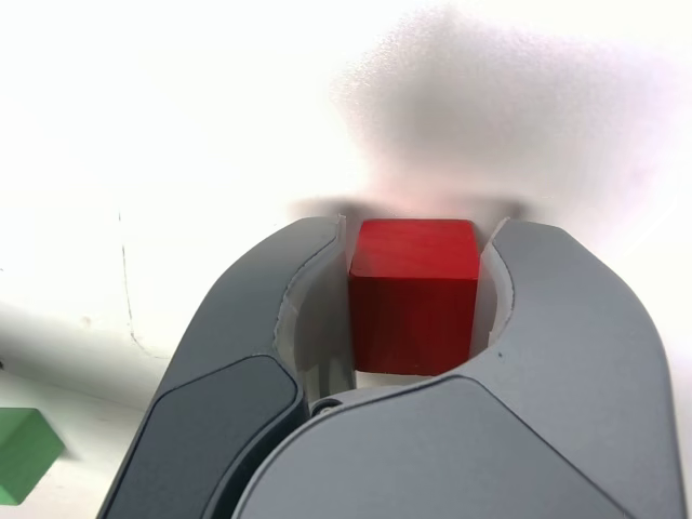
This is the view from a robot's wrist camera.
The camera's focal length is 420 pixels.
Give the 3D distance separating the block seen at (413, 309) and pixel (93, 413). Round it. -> The straight-line distance between the block seen at (413, 309) and pixel (93, 413) is 24 cm.
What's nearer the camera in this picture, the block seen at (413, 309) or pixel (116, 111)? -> Of the block seen at (413, 309) and pixel (116, 111), the one in front from the camera's view is the block seen at (413, 309).
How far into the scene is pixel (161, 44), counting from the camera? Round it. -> From where the picture was taken, pixel (161, 44) is about 14 cm away.
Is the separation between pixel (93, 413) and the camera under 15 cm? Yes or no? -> no
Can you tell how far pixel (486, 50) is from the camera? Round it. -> The camera sees pixel (486, 50) at a depth of 13 cm.
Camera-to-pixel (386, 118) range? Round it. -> The distance between the camera and pixel (386, 118) comes out to 14 cm.
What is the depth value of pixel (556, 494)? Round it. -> Pixel (556, 494) appears at a camera distance of 5 cm.
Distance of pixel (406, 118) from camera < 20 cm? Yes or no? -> yes
